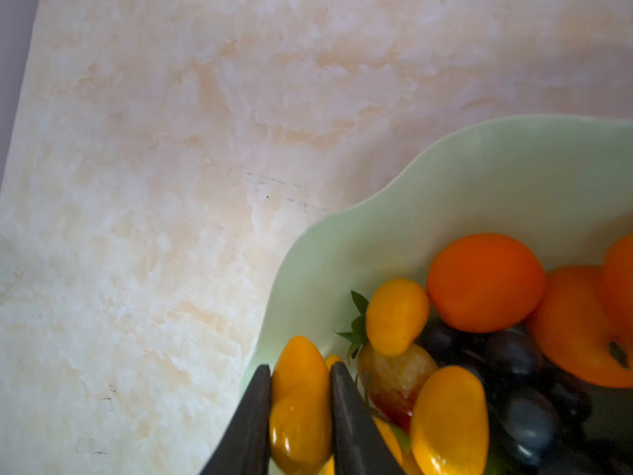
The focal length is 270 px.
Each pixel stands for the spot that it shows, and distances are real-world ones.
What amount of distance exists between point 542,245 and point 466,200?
0.036 metres

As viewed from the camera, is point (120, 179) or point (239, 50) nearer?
point (239, 50)

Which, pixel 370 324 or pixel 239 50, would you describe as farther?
pixel 239 50

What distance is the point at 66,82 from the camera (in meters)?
0.279

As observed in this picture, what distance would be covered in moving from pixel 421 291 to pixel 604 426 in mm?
88

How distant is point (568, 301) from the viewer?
0.107 metres

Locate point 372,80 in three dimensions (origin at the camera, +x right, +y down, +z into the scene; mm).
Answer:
(34, -92, 165)

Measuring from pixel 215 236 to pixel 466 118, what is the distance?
0.593ft

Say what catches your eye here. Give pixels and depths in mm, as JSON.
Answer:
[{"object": "pale green fruit bowl", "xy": [507, 172], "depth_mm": 96}]

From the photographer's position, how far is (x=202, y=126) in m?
0.210

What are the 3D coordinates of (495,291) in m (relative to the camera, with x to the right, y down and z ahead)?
(0.068, 0.019, 0.107)

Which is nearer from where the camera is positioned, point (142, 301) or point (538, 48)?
point (538, 48)

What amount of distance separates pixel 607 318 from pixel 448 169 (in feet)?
0.236

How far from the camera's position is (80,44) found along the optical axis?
271mm

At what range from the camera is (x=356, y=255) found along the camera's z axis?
12.0cm

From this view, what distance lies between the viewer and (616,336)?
99 mm

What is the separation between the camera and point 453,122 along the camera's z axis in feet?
0.491

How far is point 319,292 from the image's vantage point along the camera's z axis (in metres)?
0.124
